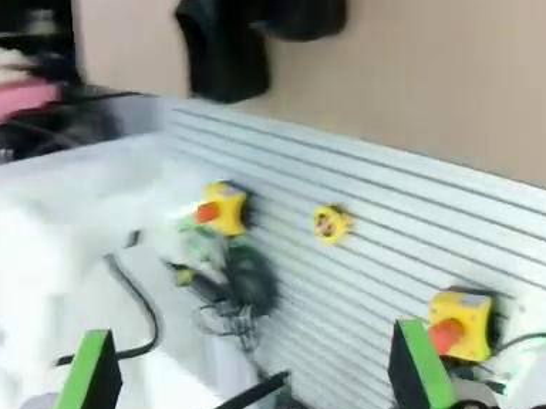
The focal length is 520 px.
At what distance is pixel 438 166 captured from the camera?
64.1 cm

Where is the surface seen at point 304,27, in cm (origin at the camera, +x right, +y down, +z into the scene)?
(3.2, -17.0, 47.8)

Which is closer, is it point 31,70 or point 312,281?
point 312,281

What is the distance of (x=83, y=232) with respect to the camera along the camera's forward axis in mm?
886

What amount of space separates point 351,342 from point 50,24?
1634 millimetres

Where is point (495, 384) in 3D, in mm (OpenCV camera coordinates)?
(295, 238, 612)

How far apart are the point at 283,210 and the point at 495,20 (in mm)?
552

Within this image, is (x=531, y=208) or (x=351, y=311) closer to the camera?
(x=531, y=208)

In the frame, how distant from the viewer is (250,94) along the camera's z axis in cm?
62.1

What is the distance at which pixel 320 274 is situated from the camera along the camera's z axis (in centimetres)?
87.0

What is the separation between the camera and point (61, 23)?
180.2 centimetres

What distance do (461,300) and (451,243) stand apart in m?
0.08

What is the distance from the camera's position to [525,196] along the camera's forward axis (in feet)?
1.83

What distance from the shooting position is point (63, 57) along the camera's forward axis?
6.232ft

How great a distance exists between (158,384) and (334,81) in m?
1.07

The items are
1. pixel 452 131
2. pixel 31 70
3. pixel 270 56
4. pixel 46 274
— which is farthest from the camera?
pixel 31 70

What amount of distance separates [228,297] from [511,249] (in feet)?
2.01

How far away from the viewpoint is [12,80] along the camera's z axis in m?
1.76

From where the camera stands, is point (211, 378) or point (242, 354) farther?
point (211, 378)

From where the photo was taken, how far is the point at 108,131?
135.40 inches

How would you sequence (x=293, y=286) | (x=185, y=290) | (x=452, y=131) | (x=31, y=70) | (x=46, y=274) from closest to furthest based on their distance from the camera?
(x=452, y=131)
(x=46, y=274)
(x=293, y=286)
(x=185, y=290)
(x=31, y=70)

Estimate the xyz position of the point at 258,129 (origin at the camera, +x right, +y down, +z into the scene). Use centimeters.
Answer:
(-2.5, -12.9, 88.7)

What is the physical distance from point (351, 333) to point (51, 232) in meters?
0.55
